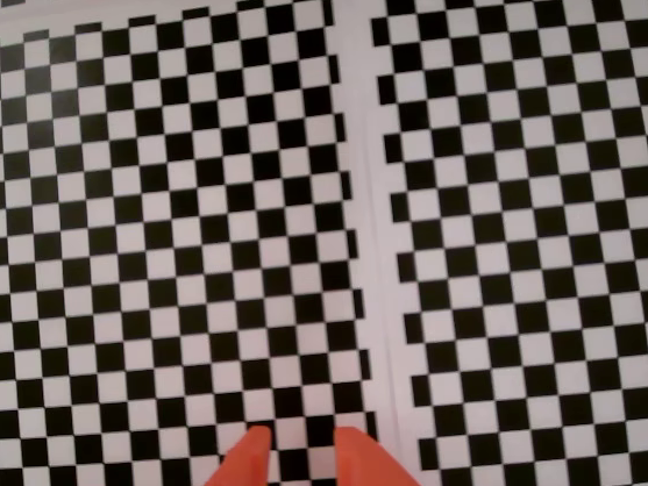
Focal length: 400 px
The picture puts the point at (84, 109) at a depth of 9.2 cm.
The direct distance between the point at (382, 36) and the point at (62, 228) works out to 8.4 cm.
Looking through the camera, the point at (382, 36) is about 9.1 cm away.
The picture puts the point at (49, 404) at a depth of 9.1 cm.
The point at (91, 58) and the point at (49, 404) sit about 7.9 cm from each other.
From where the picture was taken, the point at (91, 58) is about 9.2 cm away.
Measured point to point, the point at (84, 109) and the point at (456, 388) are 10.5 cm apart.
